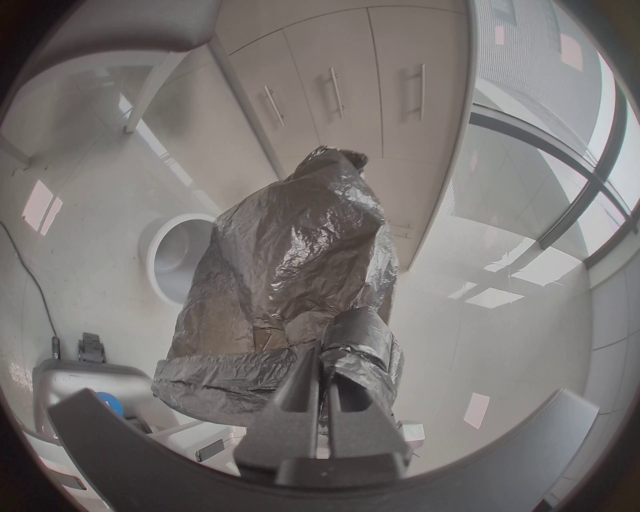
Camera distance of pixel column 199, row 251 in centimetres?

50.5 centimeters.

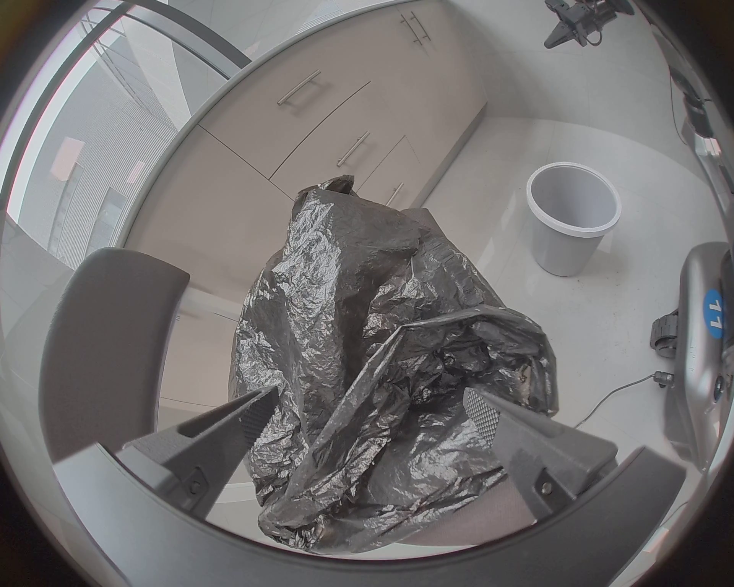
Camera distance of pixel column 484, row 211 in centimetres?

66.8 centimeters.

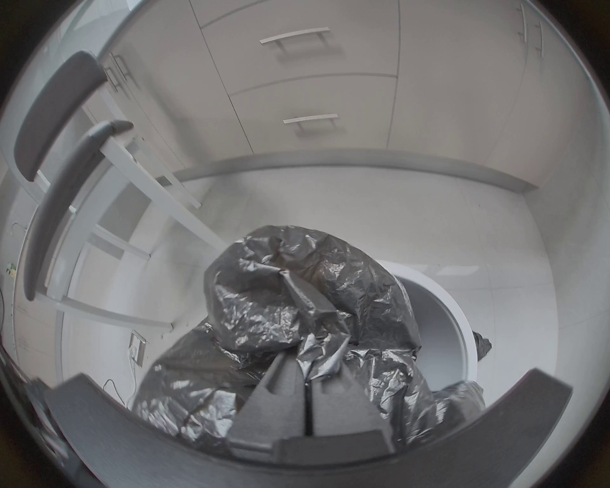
Camera distance of pixel column 445, row 226 in centimetres?

40.5 centimeters.

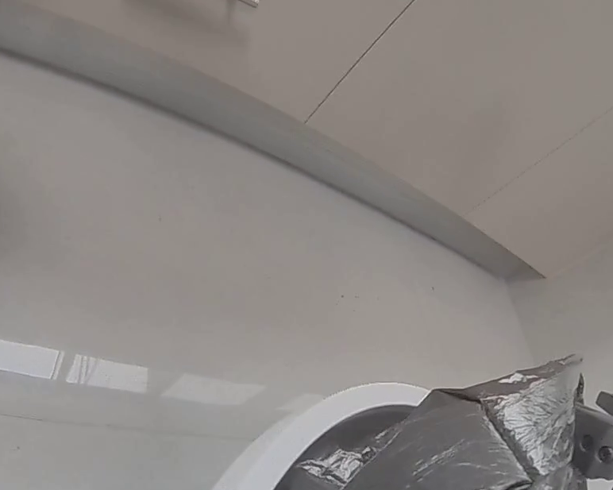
Camera distance of pixel column 574, row 106 in centimetres?

57.8 centimeters.

